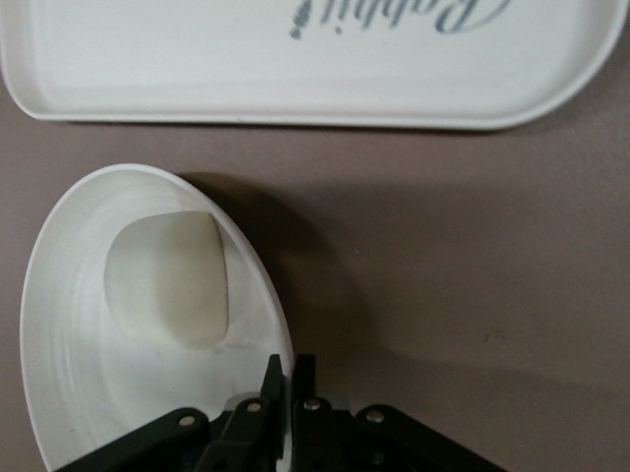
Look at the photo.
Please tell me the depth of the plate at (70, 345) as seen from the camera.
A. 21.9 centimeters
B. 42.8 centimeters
A
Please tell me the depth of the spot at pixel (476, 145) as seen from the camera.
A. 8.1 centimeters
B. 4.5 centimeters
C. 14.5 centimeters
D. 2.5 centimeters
C
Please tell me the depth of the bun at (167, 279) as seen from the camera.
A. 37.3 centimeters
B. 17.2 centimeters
B
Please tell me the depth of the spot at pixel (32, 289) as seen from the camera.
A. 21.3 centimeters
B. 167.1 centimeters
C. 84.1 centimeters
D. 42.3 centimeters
A
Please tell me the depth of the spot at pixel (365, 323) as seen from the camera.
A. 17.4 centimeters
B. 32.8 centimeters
A
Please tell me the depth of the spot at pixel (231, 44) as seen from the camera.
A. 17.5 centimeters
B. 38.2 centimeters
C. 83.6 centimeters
A
